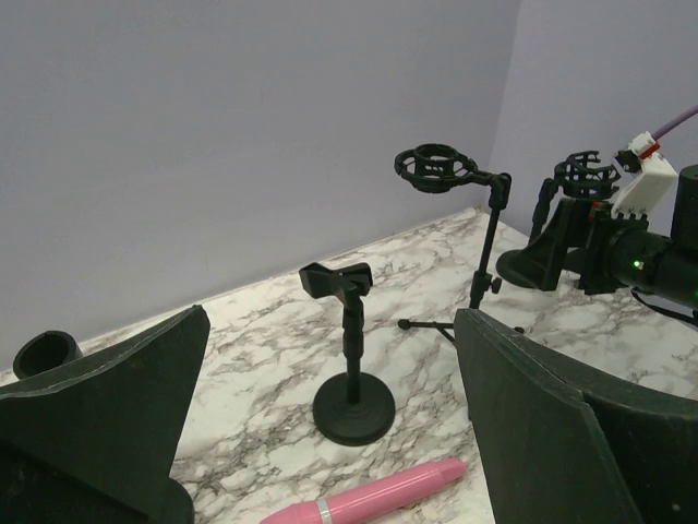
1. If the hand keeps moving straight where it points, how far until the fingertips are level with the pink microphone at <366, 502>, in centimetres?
The pink microphone at <366, 502> is 1.4 cm ahead.
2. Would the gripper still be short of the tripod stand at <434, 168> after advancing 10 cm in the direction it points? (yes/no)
yes
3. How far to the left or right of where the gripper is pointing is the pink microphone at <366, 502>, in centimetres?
2.2 cm to the right.
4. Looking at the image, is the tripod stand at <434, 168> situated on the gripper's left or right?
Right, as far as I can tell.
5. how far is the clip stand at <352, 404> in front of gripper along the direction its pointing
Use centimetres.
Around 13.8 cm forward.
